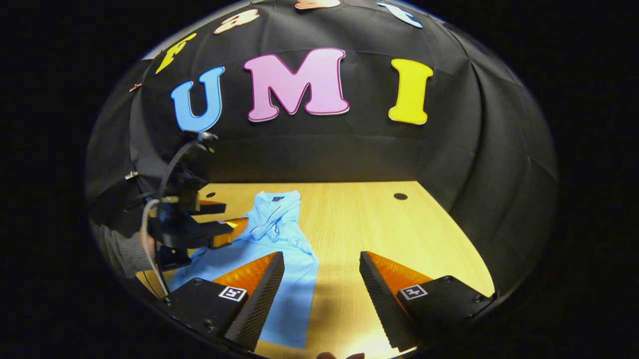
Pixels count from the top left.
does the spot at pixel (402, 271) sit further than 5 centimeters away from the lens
yes
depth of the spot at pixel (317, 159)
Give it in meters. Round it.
0.62 meters
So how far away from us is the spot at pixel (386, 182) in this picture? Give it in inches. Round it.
26 inches
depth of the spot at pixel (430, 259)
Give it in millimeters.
250 millimeters
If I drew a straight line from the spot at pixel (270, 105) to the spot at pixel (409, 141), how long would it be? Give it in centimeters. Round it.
54 centimeters
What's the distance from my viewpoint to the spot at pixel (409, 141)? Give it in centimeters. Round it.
54 centimeters
